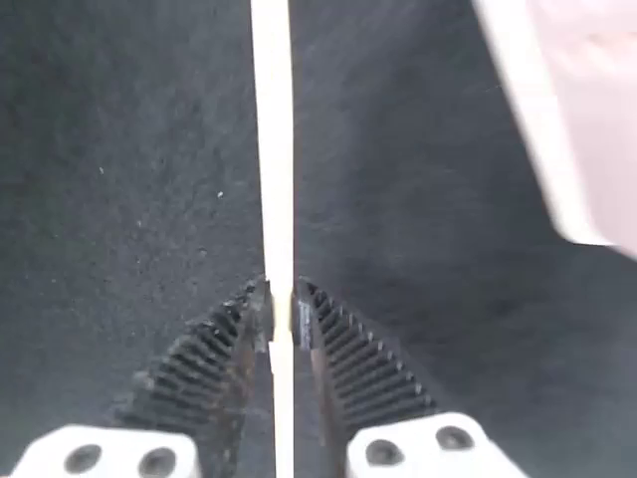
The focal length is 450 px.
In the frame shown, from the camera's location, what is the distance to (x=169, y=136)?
0.15m

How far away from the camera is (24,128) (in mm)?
148

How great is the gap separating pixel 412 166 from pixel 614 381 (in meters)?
0.14

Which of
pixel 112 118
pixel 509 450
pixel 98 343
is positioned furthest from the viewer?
pixel 509 450

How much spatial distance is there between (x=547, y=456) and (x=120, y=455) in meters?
0.22

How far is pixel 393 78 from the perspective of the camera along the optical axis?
15.1 cm

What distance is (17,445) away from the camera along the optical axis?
0.19 metres

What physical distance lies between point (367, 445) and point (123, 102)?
12.7 cm

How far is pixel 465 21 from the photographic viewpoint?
0.15 m

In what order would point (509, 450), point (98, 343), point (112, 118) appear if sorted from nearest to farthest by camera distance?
point (112, 118), point (98, 343), point (509, 450)

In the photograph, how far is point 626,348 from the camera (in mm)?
199

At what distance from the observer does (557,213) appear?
0.17m

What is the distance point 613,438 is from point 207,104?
23.9cm

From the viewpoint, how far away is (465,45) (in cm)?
15.1

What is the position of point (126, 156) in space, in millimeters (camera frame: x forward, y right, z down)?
(153, -63, -26)

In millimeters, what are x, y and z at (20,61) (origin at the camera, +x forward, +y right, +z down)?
(142, -92, -54)

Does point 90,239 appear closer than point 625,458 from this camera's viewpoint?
Yes

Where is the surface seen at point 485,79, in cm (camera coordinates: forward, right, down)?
(15.5, 5.9, -5.2)

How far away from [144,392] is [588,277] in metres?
0.17

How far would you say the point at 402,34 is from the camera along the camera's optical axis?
14.7 centimetres

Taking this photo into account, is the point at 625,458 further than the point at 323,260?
Yes

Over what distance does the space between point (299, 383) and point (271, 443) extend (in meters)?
0.04

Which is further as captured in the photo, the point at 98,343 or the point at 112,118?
the point at 98,343
